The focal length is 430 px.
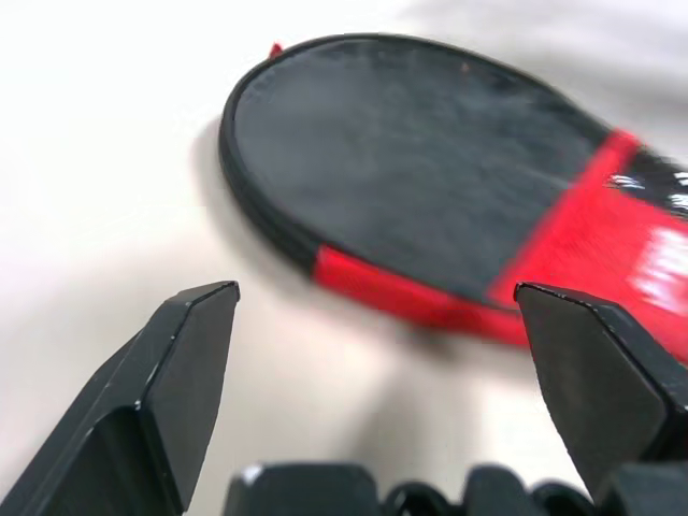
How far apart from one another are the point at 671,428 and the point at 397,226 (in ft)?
0.323

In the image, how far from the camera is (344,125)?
0.615ft

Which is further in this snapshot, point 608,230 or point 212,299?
point 608,230

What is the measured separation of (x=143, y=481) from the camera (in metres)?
0.061

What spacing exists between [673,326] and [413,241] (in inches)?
3.41

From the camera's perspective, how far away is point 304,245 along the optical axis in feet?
0.459

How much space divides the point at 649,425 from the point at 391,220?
99 mm

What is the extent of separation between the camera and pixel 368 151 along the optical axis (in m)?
0.177

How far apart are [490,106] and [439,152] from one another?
5.4 cm

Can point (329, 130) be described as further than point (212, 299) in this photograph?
Yes

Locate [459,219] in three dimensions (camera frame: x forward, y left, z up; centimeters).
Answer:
(15.1, -4.1, 1.4)

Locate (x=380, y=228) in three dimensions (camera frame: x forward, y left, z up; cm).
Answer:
(14.5, -1.2, 1.1)

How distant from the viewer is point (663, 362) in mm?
63

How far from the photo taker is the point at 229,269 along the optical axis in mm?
157

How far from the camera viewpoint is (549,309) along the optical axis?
8.9 centimetres

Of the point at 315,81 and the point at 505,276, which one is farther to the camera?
the point at 315,81

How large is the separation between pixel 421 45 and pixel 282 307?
16.9 cm

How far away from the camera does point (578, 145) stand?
0.632 feet

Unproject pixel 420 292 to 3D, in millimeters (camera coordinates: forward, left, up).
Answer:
(129, -23, -10)

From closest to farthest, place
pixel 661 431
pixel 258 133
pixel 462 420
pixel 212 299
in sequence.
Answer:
pixel 661 431
pixel 212 299
pixel 462 420
pixel 258 133

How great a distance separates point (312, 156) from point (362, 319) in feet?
0.228

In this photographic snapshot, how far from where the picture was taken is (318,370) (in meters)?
0.133

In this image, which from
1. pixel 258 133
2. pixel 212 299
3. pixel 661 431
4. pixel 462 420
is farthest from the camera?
pixel 258 133
